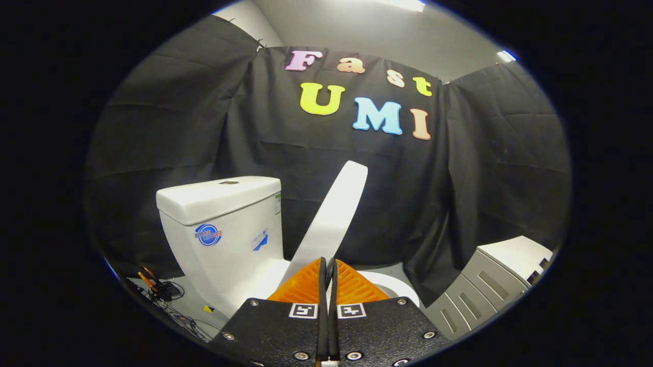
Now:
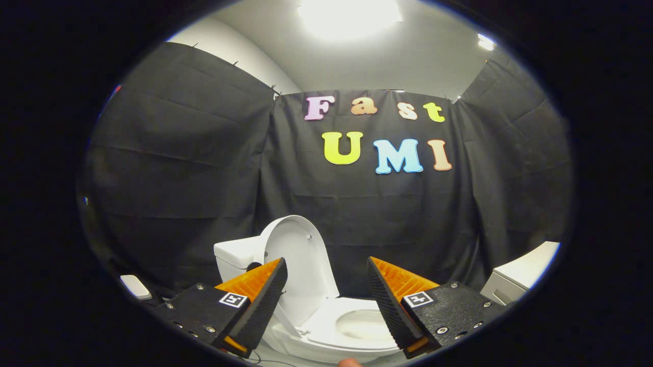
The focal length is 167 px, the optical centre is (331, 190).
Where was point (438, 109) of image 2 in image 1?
[428, 84]
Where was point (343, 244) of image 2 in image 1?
[307, 200]
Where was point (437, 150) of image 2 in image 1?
[419, 119]
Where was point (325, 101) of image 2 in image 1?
[312, 55]
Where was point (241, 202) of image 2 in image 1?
[201, 149]
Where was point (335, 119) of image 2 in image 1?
[319, 72]
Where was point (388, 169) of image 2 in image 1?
[367, 126]
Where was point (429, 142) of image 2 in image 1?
[412, 110]
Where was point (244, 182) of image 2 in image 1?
[208, 127]
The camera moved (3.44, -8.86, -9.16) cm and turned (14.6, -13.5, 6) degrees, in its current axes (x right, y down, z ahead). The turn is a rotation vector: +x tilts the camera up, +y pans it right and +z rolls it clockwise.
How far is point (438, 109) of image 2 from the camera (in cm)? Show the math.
In image 1: (428, 84)
Lens distortion: too large to triangulate
Depth by eye ≈ 123.6 cm
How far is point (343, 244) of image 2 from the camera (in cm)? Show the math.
In image 1: (307, 200)
Lens distortion: too large to triangulate
Depth by eye ≈ 111.1 cm
